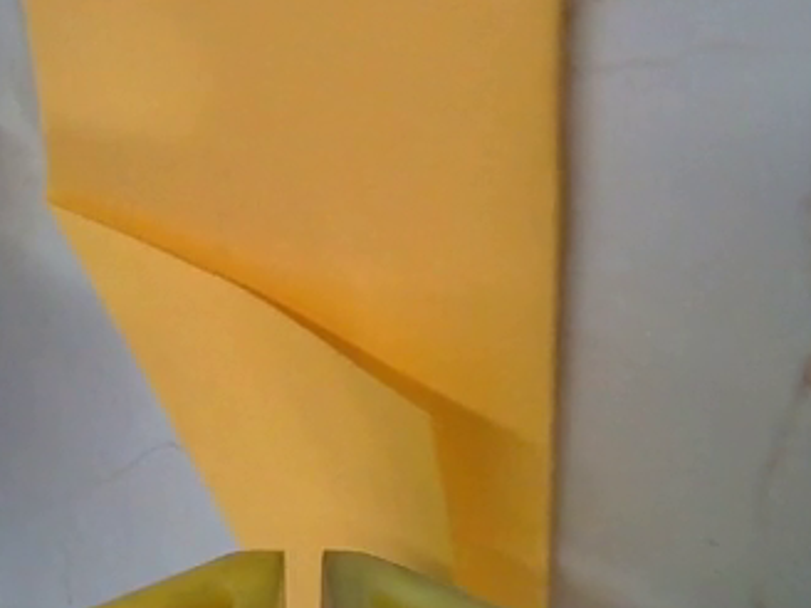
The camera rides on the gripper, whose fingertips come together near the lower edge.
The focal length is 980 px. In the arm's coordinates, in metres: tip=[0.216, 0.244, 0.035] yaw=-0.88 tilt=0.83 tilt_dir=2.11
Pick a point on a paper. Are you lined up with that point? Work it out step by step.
Paper: at (295, 28)
Spot straight below the gripper: (467, 495)
Gap right in the picture: about -0.028 m
Gap up in the picture: about 0.049 m
Picture right, in the arm's axes = (cos(yaw), sin(yaw)) = (cos(-0.88), sin(-0.88)) = (0.637, -0.771)
Picture up, in the arm's axes = (-sin(yaw), cos(yaw)) = (0.771, 0.637)
Move = gap right * picture right + gap up * picture up = -0.028 * (0.637, -0.771) + 0.049 * (0.771, 0.637) = (0.020, 0.053) m
Goal = tip + move = (0.216, 0.244) + (0.020, 0.053) = (0.236, 0.297) m
Length of the move = sqrt(0.020^2 + 0.053^2) = 0.057 m
Lined up (within 0.02 m)? 0.057 >= 0.02, so no
